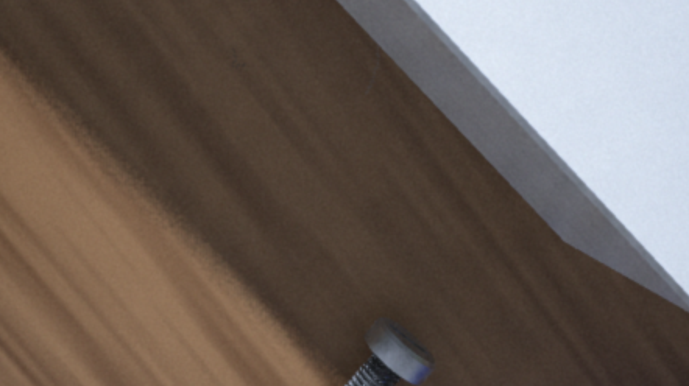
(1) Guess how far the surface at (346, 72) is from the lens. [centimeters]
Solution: 13.0 centimetres
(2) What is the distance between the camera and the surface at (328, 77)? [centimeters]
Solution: 13.0 centimetres
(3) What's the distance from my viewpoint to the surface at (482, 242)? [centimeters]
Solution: 13.6 centimetres
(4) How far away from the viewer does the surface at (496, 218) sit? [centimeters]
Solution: 13.5 centimetres
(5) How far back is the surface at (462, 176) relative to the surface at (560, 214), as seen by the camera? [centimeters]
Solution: 2.2 centimetres
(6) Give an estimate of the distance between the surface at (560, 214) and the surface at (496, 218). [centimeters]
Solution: 2.4 centimetres
